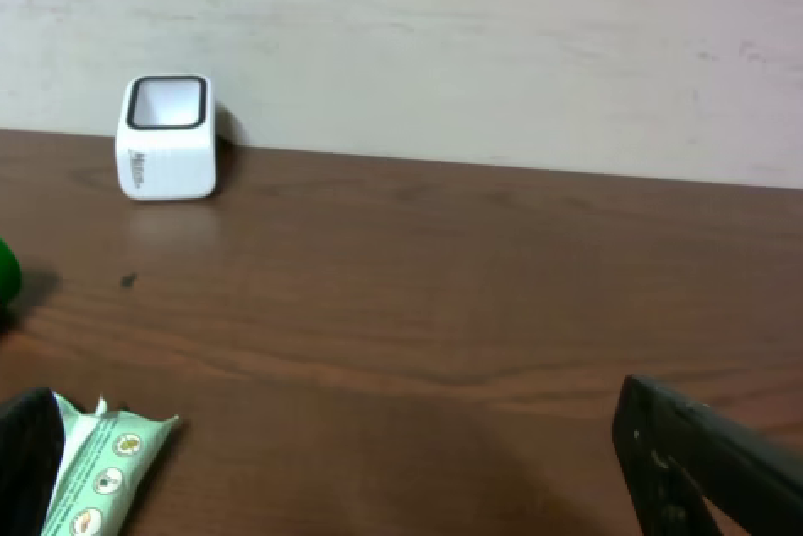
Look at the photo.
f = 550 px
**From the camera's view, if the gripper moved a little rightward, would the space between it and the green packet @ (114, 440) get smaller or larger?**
larger

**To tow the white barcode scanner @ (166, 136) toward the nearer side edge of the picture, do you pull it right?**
no

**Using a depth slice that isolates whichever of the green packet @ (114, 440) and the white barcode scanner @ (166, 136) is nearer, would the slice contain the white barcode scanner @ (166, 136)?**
no

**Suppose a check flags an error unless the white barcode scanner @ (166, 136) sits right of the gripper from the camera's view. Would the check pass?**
no

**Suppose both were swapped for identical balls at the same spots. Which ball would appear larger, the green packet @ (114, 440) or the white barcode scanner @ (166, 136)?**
the green packet

